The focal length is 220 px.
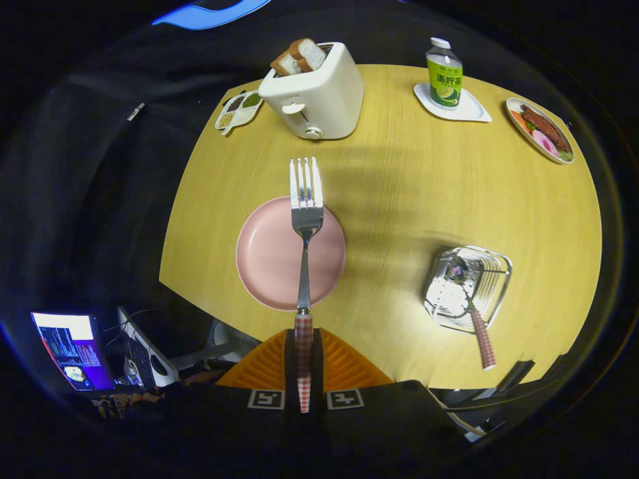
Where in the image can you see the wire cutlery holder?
(470, 288)

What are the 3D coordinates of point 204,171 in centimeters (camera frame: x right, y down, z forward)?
(-30.6, -21.6, 50.6)

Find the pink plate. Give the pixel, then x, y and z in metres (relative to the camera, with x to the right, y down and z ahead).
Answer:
(267,257), at (-0.093, 0.036, 0.386)

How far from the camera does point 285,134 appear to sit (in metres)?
0.426

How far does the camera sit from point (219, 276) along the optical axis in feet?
1.403

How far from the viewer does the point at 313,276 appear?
1.144 feet

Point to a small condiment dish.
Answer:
[239,110]

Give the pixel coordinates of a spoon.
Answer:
(477,326)

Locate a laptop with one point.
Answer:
(73, 351)

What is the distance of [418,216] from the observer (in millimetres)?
308

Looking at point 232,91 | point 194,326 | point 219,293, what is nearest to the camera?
point 219,293

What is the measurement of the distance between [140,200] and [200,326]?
3.021 feet

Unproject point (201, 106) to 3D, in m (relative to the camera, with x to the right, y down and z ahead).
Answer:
(-0.517, -0.702, 0.700)

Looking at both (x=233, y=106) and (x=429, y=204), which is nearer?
(x=429, y=204)

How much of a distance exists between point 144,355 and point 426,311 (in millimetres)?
1048

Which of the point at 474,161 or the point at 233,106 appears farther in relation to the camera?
the point at 233,106

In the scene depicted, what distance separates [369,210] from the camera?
1.106ft

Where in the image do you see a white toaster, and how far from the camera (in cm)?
[315, 93], 23.9 cm

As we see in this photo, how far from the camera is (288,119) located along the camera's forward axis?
1.053 feet

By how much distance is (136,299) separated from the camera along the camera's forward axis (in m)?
0.777

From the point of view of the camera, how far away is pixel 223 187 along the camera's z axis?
46.6cm

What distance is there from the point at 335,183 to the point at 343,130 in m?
0.114

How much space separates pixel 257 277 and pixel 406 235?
0.270 m
